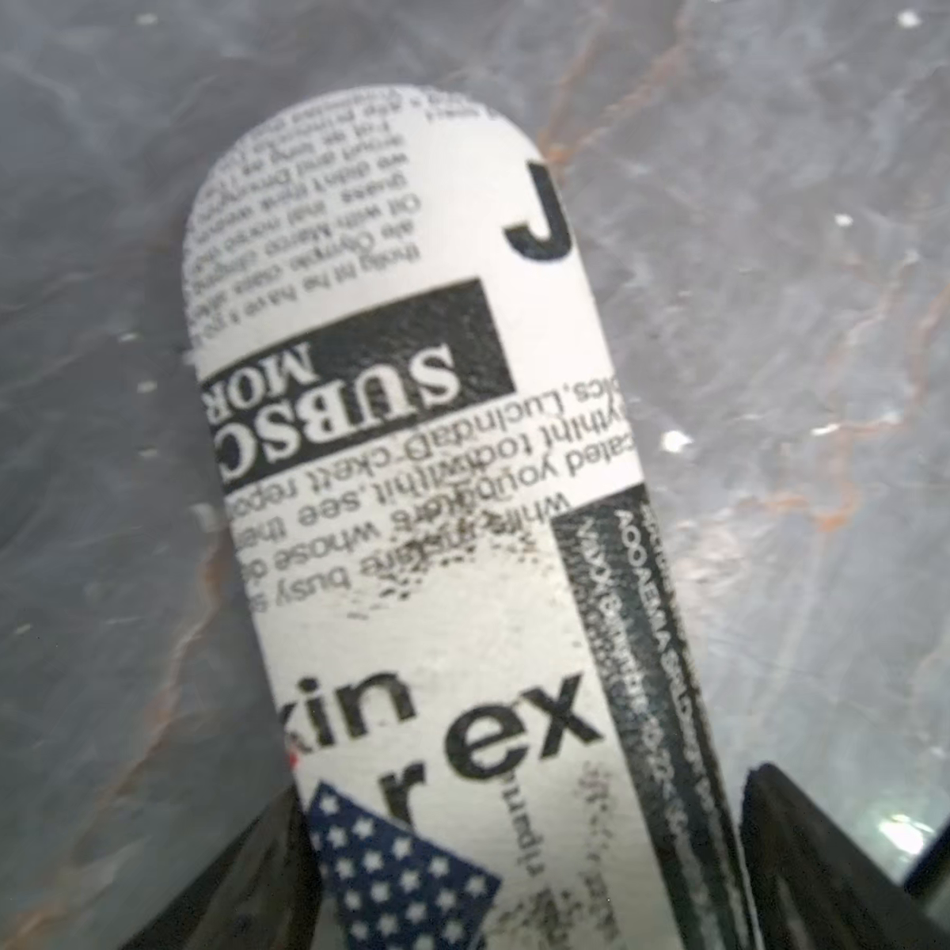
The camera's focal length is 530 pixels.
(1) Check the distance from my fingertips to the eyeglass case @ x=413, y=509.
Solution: 2.2 inches
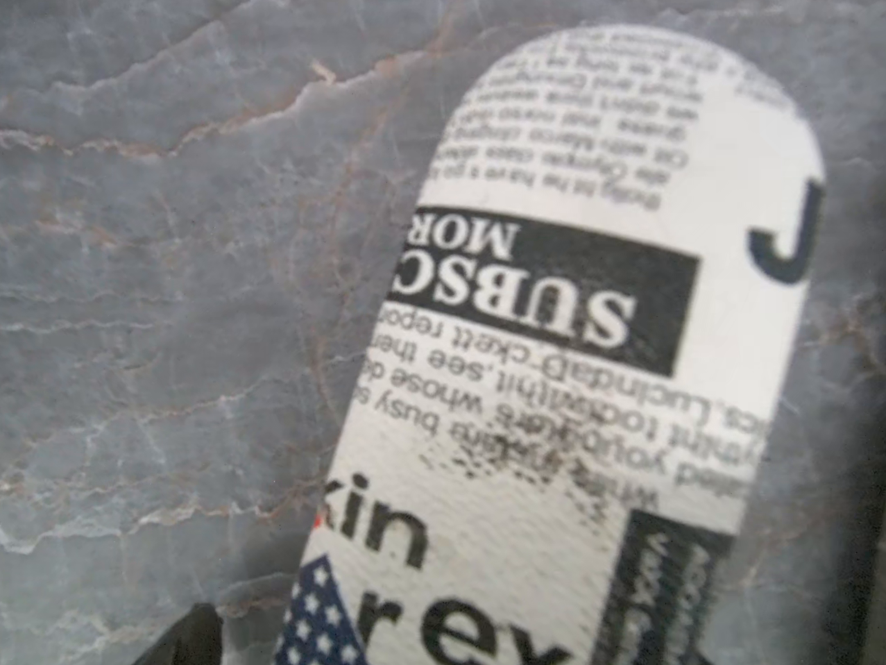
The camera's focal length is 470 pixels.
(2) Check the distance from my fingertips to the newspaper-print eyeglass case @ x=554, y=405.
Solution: 2.3 inches
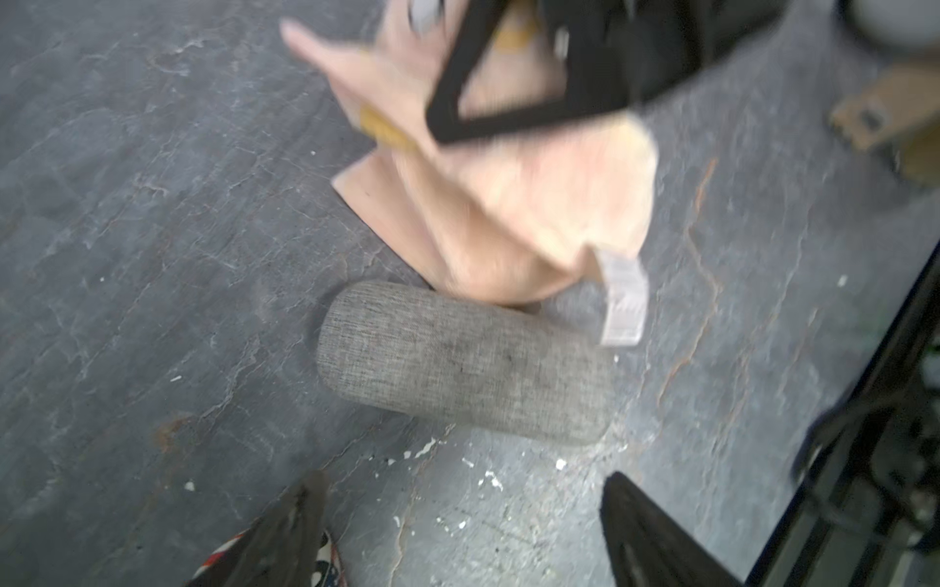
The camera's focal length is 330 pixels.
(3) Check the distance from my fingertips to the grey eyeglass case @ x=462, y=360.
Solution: 2.9 inches
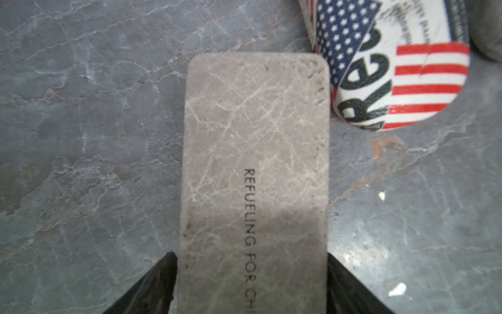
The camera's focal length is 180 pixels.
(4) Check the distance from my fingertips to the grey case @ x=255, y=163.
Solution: 2.0 inches
